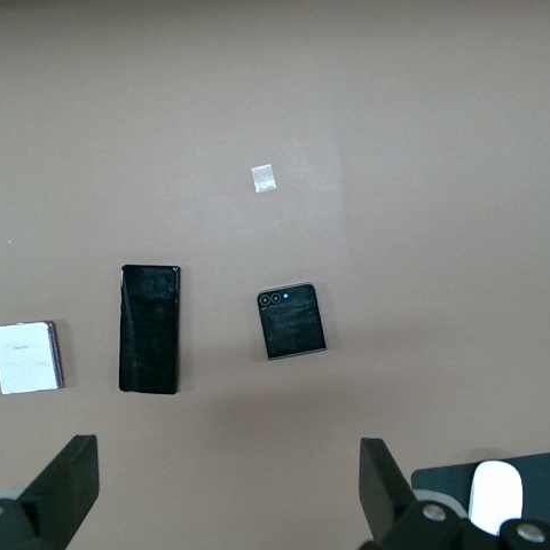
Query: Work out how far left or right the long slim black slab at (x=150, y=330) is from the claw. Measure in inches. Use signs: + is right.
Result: -4.8
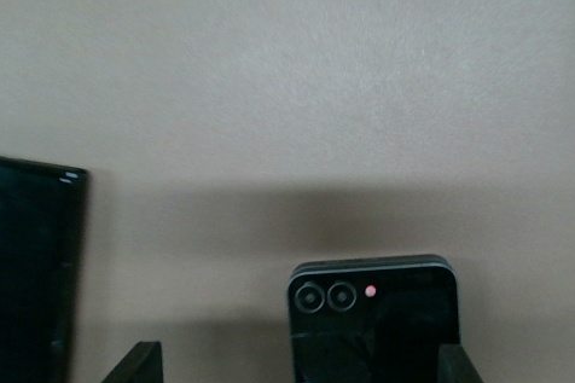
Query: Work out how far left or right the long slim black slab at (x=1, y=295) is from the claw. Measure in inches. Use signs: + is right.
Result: -5.3
